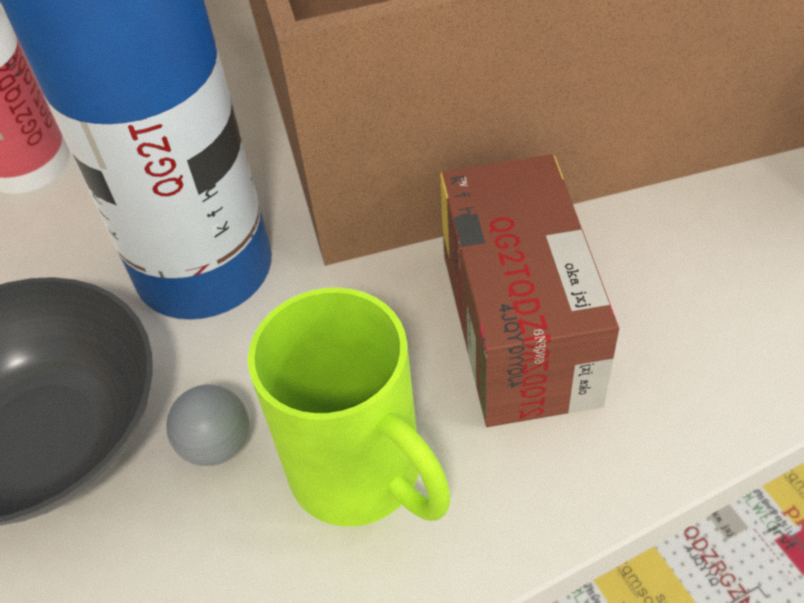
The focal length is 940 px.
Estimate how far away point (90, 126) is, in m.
0.446
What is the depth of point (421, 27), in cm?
46.6
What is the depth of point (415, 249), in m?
0.587
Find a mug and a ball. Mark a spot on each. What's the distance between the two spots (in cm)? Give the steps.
Mug: pixel (340, 373), depth ≈ 48.7 cm
Ball: pixel (207, 425), depth ≈ 47.3 cm
Offset in the image plane ≈ 7.1 cm
Depth offset = 48.7 - 47.3 = 1.4 cm
Distance = √(offset in the image plane² + depth offset²) = √(7.1² + 1.4²) = 7.2 cm
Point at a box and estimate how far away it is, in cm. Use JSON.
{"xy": [526, 291], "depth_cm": 46.7}
